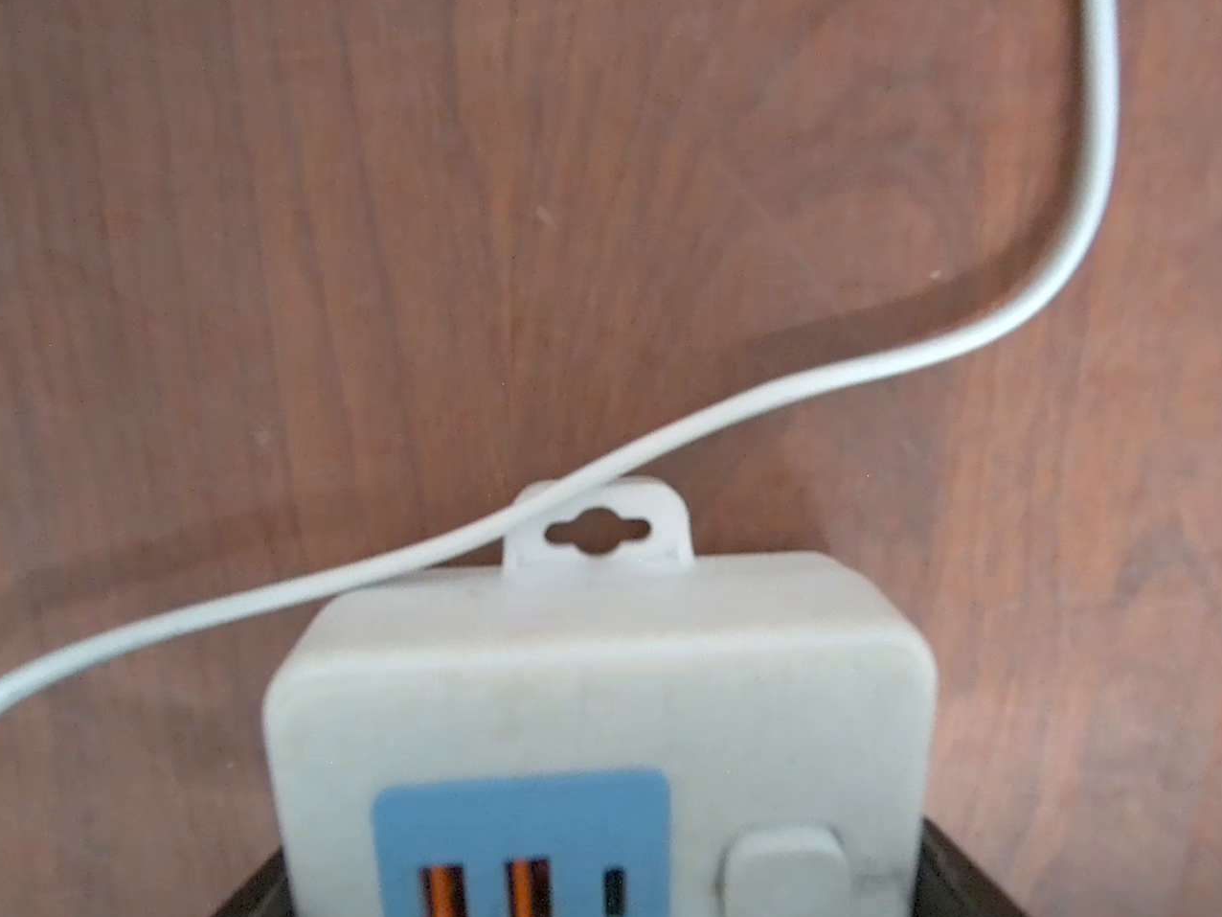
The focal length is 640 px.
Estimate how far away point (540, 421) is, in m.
0.092
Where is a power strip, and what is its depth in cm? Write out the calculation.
Location: (596, 763)
Endpoints: (268, 759), (926, 755)
Apparent size = sqrt((926 - 268)^2 + (759 - 755)^2) = 658 px
Physical size ≈ 6.9 cm
Distance = focal length * physical size / apparent size = 640 * 6.9 / 658 = 6.7 cm
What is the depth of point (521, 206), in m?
0.085
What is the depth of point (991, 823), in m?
0.114
